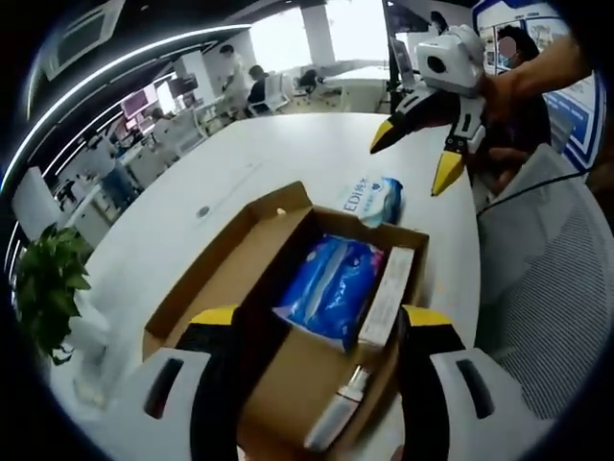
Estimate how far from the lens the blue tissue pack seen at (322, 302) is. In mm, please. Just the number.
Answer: 208
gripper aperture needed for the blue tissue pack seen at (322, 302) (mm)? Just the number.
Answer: 90
